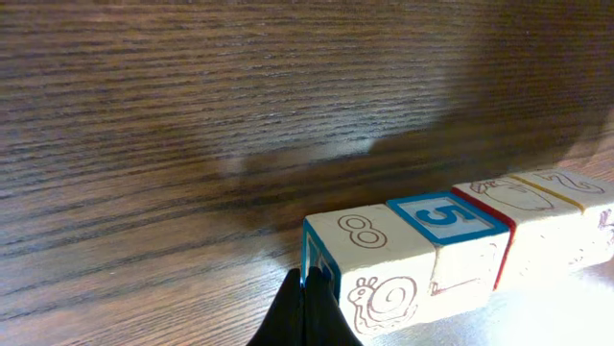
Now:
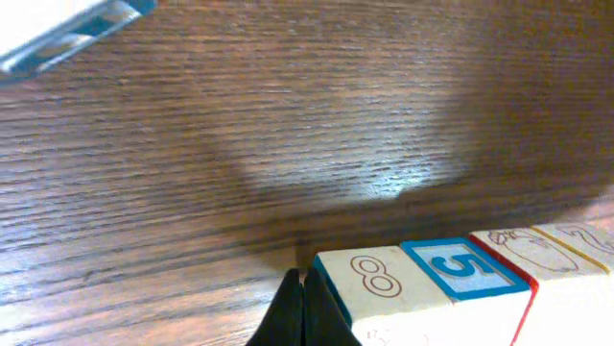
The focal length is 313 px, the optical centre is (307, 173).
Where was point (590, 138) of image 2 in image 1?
[509, 83]
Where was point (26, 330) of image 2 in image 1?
out of view
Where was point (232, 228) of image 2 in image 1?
[87, 202]
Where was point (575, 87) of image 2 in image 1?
[486, 26]
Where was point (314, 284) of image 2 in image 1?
on the gripper
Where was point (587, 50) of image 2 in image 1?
out of view
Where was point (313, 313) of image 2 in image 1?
on the gripper
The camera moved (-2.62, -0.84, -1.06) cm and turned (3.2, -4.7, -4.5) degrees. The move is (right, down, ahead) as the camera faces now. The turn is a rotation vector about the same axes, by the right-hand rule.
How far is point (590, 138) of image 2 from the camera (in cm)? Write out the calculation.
Same point in image 1: (509, 83)
Lens distortion: small
Corrected for the turn = (509, 83) rotated by (-3.2, 4.7, 4.5) degrees = (551, 115)
Shift in x = 551 − 590 = -39 px
Pixels from centre = 551 − 307 = 244 px
Depth = (focal length × move right − pixels from centre × move ahead) / shift = (313 × (-2.62) − 244 × (-1.06)) / (-39) = (-820.06 − (-258.64)) / (-39) = -561.42 / (-39) = 14.4 cm
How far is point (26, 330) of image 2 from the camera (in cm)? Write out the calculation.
Same point in image 1: out of view, so can't triangulate
Estimated depth ≈ 7.9 cm
